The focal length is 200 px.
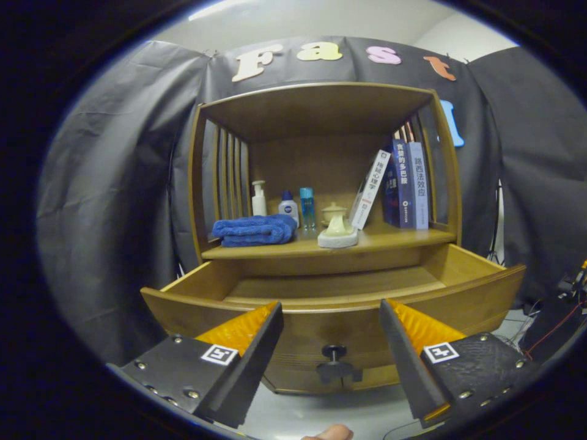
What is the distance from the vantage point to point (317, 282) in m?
0.443

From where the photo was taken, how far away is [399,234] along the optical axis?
0.387 m

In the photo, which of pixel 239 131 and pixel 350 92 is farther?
pixel 239 131

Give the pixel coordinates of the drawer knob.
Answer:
(334, 352)

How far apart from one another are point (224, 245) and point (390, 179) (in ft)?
1.558

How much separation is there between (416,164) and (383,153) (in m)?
0.105

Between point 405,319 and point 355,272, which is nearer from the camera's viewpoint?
point 405,319

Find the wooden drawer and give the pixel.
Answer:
(491, 287)

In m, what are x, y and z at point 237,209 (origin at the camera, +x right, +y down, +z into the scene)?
(-0.178, -0.037, 0.616)

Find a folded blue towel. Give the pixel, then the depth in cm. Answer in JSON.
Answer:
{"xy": [255, 230], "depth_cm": 41.7}

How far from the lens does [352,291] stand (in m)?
0.376

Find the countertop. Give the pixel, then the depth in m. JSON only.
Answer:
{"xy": [391, 238], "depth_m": 0.365}

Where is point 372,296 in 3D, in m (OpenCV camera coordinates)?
(0.147, 0.172, 0.339)

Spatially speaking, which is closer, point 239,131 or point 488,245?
point 239,131

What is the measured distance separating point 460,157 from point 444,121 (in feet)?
1.743

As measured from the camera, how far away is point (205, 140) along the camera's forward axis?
0.793 m

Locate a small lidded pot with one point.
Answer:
(334,212)

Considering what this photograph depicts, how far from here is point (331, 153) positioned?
2.214 ft

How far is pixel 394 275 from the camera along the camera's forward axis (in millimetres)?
406

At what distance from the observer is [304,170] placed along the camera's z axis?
69.8cm

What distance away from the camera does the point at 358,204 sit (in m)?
0.534

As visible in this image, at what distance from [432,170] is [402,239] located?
224mm
